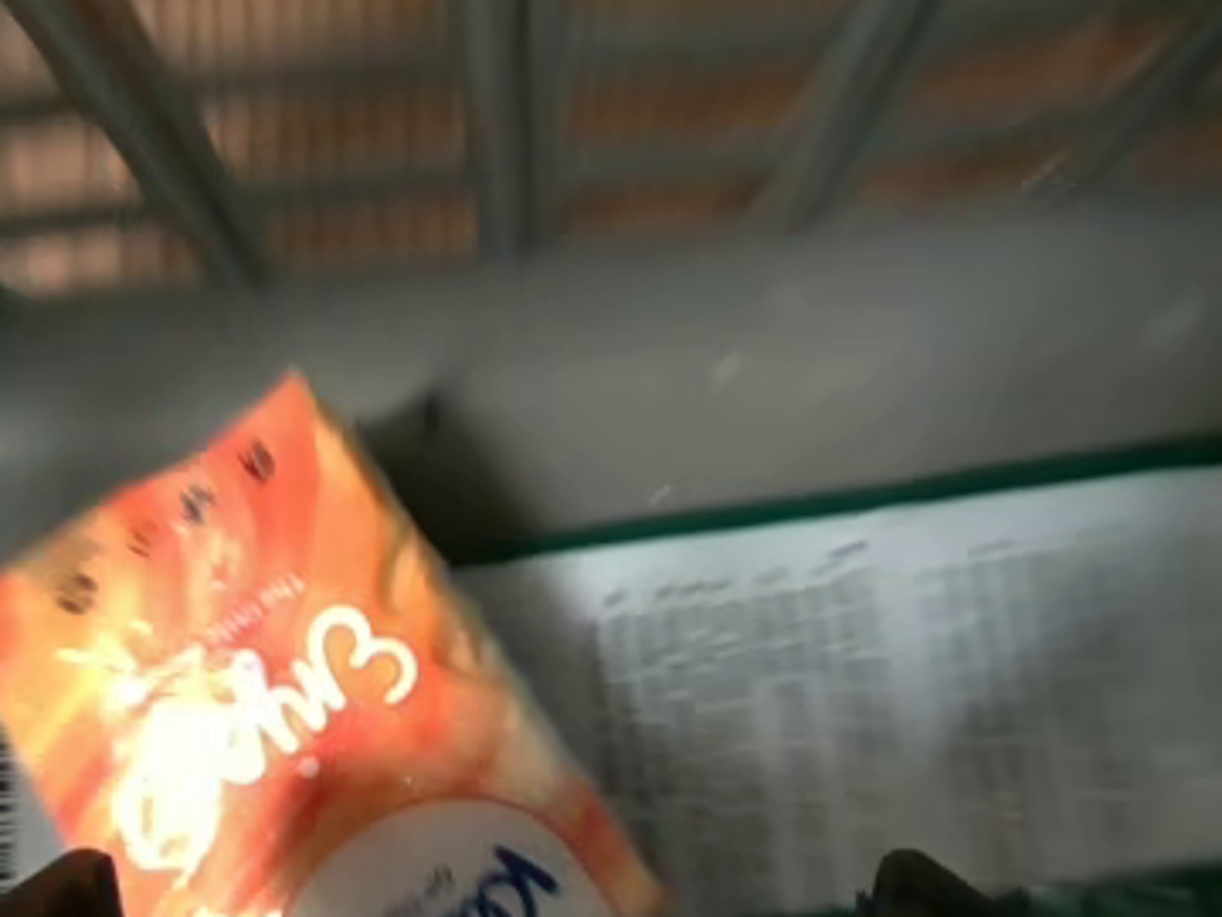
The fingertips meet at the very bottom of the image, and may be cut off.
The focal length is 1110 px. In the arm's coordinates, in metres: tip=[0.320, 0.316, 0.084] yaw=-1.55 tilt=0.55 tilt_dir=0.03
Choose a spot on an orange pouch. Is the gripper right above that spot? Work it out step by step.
Orange pouch: at (280, 728)
Going straight down, the gripper lands at: (478, 856)
Offset right in the picture ≈ -0.022 m
Offset up in the picture ≈ 0.012 m
Picture right, in the arm's axes = (cos(yaw), sin(yaw)) = (cos(-1.55), sin(-1.55)) = (0.021, -1.000)
Picture up, in the arm's axes = (-sin(yaw), cos(yaw)) = (1.000, 0.021)
Move = offset right * picture right + offset up * picture up = -0.022 * (0.021, -1.000) + 0.012 * (1.000, 0.021) = (0.012, 0.022) m
Target = tip + move = (0.320, 0.316) + (0.012, 0.022) = (0.332, 0.338) m
Distance to move = sqrt(0.012^2 + 0.022^2) = 0.025 m
Lined up (within 0.02 m)? 0.025 >= 0.02, so no
